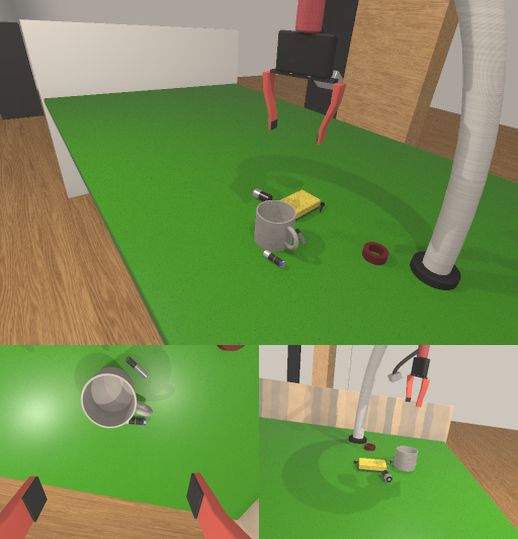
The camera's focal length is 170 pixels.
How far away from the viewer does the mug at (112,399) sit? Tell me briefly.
Approximately 33.5 cm.
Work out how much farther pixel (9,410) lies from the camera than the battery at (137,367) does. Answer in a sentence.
I'd say 4.8 cm.
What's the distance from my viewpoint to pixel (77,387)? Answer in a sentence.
It's roughly 32.6 cm from the lens.
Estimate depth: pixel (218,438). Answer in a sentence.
Its depth is about 38.7 cm.
